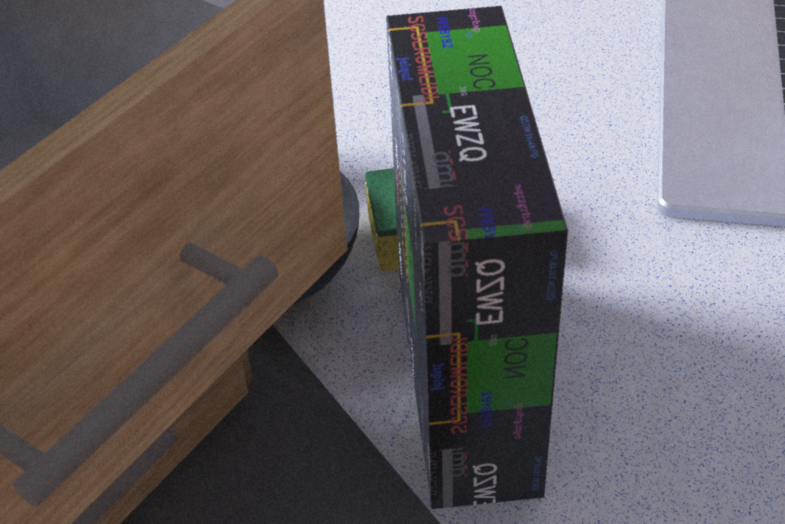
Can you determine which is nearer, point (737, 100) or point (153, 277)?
point (153, 277)

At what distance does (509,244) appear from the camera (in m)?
0.51

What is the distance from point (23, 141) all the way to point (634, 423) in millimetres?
373

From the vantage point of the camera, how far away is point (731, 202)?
79.4cm

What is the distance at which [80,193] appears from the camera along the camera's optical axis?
1.230 feet

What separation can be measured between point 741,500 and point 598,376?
112mm

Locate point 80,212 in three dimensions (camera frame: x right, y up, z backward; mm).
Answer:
(-100, 16, -378)

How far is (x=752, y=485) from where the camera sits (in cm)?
64.8

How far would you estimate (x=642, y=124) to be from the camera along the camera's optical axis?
876 mm

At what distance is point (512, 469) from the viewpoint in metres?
0.62

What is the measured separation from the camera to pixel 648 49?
0.94 m

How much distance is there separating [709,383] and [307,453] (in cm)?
24.2

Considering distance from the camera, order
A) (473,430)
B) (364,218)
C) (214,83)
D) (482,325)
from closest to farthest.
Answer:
(214,83)
(482,325)
(473,430)
(364,218)

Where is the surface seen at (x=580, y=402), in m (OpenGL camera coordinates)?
(0.111, -0.083, -0.694)

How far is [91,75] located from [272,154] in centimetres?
14.7

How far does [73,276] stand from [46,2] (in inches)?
8.13

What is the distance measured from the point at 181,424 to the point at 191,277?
0.717ft

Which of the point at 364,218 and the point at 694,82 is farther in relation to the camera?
the point at 694,82

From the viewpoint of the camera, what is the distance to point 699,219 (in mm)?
797

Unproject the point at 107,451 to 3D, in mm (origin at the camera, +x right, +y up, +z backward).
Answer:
(-107, -71, -442)

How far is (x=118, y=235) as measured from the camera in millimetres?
399

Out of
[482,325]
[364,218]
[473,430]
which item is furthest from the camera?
[364,218]
